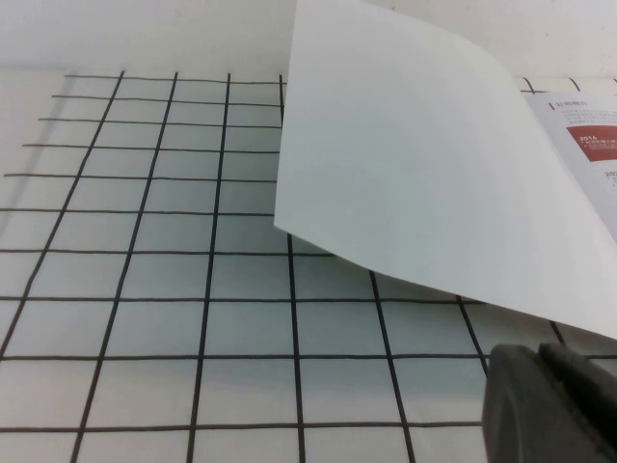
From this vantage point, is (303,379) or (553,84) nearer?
(303,379)

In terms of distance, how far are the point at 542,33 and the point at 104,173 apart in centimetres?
40.5

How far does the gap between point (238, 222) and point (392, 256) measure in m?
0.155

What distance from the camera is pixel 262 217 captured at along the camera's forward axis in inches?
15.65

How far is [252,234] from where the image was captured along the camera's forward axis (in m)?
0.383

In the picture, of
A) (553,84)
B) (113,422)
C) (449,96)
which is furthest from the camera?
(553,84)

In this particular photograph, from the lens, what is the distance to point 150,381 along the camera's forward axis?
11.49 inches

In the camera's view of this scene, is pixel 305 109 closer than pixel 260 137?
Yes

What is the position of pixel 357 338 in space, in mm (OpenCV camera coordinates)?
(29, 55, 321)

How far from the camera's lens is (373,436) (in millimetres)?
276

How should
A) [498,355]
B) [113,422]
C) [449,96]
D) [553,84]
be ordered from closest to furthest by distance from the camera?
[498,355] → [113,422] → [449,96] → [553,84]

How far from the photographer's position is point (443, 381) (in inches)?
11.89

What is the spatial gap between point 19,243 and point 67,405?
13.1 cm

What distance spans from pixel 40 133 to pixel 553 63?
0.463 m

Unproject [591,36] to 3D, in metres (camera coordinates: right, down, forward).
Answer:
(0.266, -0.188, 0.543)

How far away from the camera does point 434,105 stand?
368 mm

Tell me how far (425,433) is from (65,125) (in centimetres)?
36.5

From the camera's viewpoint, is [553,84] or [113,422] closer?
[113,422]

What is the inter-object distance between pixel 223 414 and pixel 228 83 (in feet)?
1.159

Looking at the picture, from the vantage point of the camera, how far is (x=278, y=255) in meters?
0.369

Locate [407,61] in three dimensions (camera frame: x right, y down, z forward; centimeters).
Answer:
(6.9, -12.0, 39.5)

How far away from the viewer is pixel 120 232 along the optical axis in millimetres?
376

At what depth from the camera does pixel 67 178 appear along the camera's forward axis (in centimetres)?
41.8
